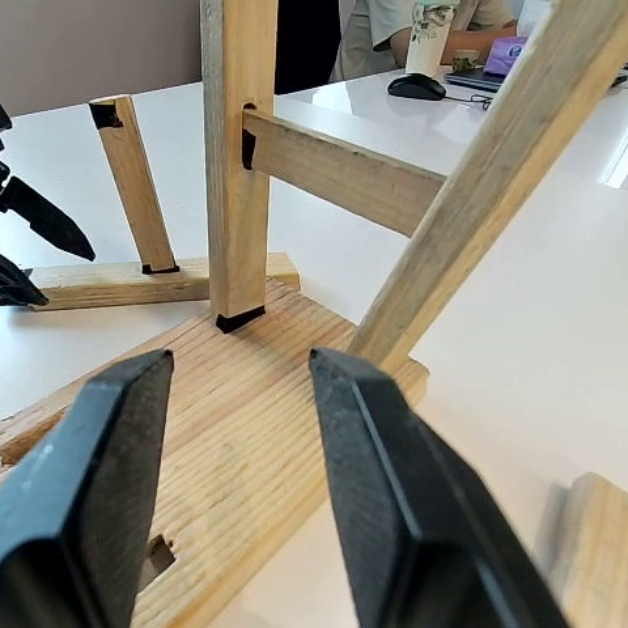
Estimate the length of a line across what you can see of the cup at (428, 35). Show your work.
Physical size ≈ 7.0 cm
Endpoints: (411, 33), (446, 39)
Apparent size = √((446 - 411)² + (39 - 33)²) = 36 px
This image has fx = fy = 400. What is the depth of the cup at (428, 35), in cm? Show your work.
Distance from the camera = focal length · physical size / apparent size = 400 · 7.0 / 36 = 77.8 cm
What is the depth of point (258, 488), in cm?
17.2
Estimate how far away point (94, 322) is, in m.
0.29
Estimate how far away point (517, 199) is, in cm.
12.4
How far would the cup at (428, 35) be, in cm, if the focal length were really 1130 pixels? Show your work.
Distance from the camera = focal length · physical size / apparent size = 1130 · 7.0 / 36 = 219.7 cm
